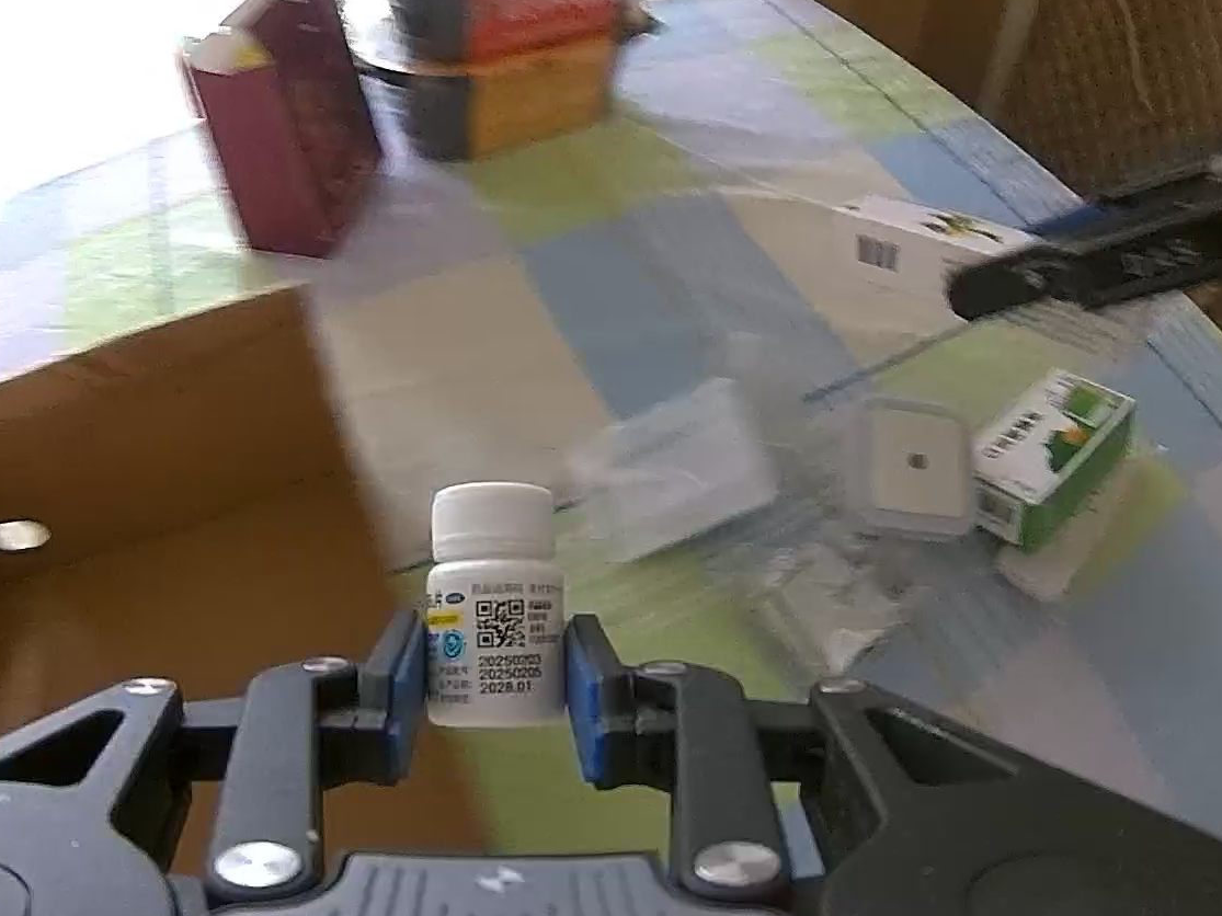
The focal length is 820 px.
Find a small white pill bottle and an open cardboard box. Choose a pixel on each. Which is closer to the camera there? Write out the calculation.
Small white pill bottle: at (492, 600), depth: about 14.4 cm
Open cardboard box: at (79, 502), depth: about 34.2 cm
Comparison: 14.4 < 34.2
Answer: small white pill bottle
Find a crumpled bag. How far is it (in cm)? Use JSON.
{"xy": [830, 600], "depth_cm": 34.1}
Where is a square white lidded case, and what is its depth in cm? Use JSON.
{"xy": [917, 474], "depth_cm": 32.9}
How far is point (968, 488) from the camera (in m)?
0.324
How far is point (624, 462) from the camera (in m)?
0.358
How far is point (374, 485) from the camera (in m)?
0.396
